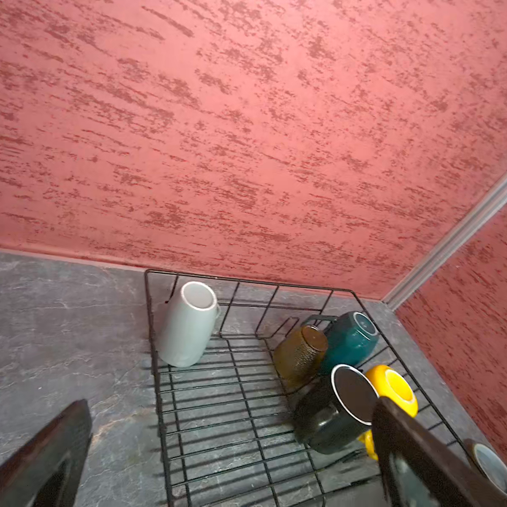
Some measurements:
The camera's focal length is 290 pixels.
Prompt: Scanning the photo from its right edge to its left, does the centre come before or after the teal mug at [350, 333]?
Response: After

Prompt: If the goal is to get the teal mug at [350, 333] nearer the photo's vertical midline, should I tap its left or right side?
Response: Right

